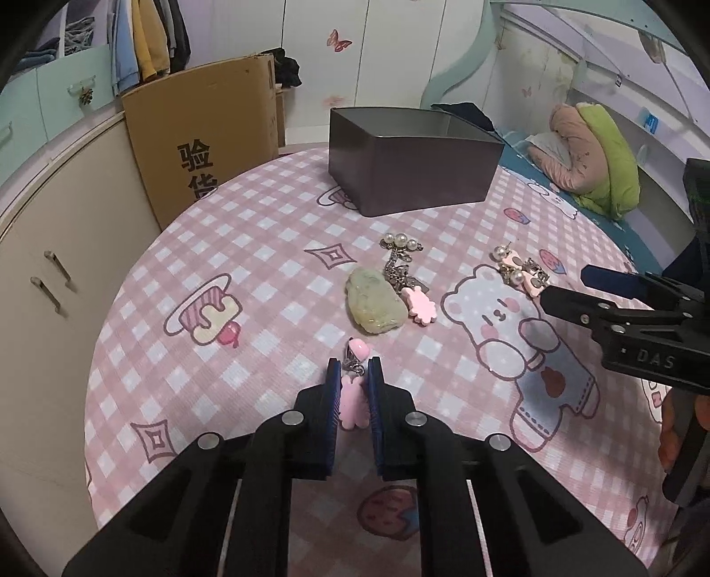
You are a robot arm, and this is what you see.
<question>Say whether the surface at [182, 126] sits closer to the lens than the surface at [174, 438] does. Return a boolean.</question>
<answer>false</answer>
<question>Along the viewing direction, how far away is the surface at [300, 130] (inches)? A rough figure will do. Leave out the unit.</question>
<answer>48</answer>
<question>Roughly how much farther back than the surface at [385, 275] is the surface at [555, 104] (inches)? A rough figure will do. Leave out the unit.</question>
<answer>40</answer>
<question>the surface at [179, 190] further from lens than the surface at [562, 432]
Return a boolean.</question>
<answer>true</answer>
<question>Measure how far the surface at [555, 104] and the surface at [300, 130] are from each other. [inches] A rough figure will do. Leave out the unit.</question>
<answer>71</answer>
